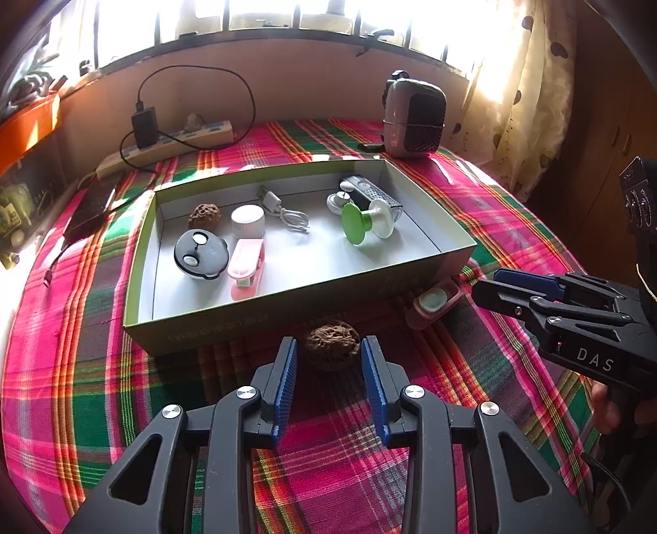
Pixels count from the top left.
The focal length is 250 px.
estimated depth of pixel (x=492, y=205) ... 30.6 cm
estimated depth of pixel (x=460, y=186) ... 32.4 cm
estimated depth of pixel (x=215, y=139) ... 33.3 cm
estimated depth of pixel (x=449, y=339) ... 15.6 cm
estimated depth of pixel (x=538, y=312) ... 9.9 cm
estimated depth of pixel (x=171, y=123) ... 36.1 cm
